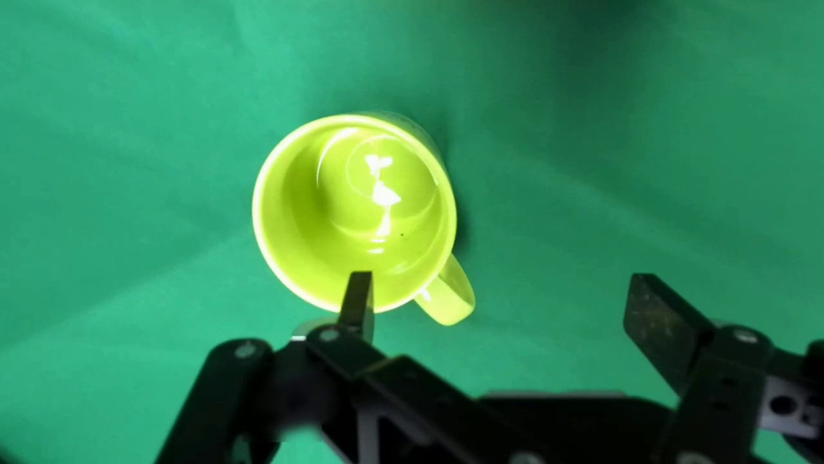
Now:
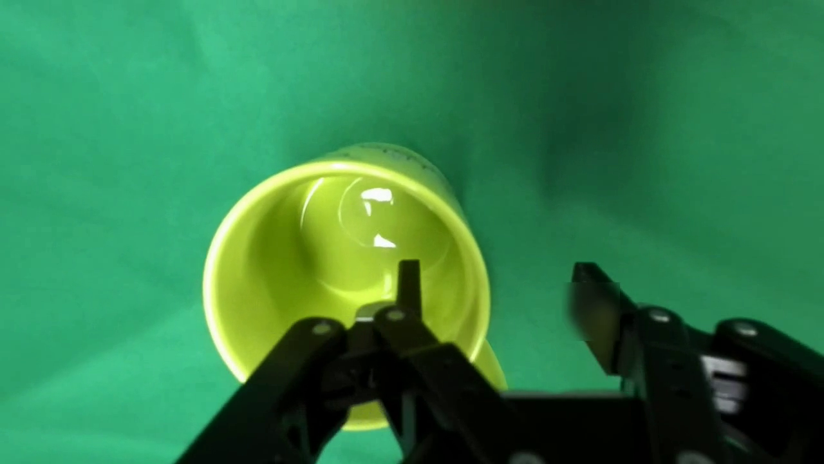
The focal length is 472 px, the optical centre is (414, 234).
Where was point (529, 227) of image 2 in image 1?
[499, 181]
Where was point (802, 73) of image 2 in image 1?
[716, 60]
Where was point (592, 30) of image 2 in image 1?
[550, 22]
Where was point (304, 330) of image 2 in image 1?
on the gripper
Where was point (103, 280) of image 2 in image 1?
[156, 219]
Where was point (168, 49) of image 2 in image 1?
[214, 32]
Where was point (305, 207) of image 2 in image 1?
[320, 160]
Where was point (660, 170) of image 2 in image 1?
[604, 136]
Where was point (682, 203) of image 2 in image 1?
[621, 163]
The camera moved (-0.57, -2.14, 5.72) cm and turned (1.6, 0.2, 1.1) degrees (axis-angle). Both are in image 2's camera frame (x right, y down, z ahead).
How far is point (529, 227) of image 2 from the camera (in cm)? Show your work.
Match in image 1: (499, 181)
Lens distortion: small
Without the rotation = (499, 181) rotated by (-1.6, -0.2, -1.1) degrees = (496, 193)
Shift in y = 193 - 227 = -34 px
Pixels from centre = 193 - 234 = -41 px
Depth = (focal length * move down - pixels from centre * move ahead) / shift = (472 * (-2.14) - (-41) * 5.72) / (-34) = (-1010.08 - (-234.52)) / (-34) = -775.56 / (-34) = 22.8 cm
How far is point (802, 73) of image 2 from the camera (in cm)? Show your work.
Match in image 1: (716, 60)
Lens distortion: small
Without the rotation = (716, 60) rotated by (-1.6, -0.2, -1.1) degrees = (707, 70)
Shift in x = 707 - 802 = -95 px
Pixels from centre = 707 - 414 = 293 px
Depth = (focal length * move right - pixels from centre * move ahead) / shift = (472 * (-0.57) - 293 * 5.72) / (-95) = (-269.04 - 1675.96) / (-95) = -1945 / (-95) = 20.5 cm
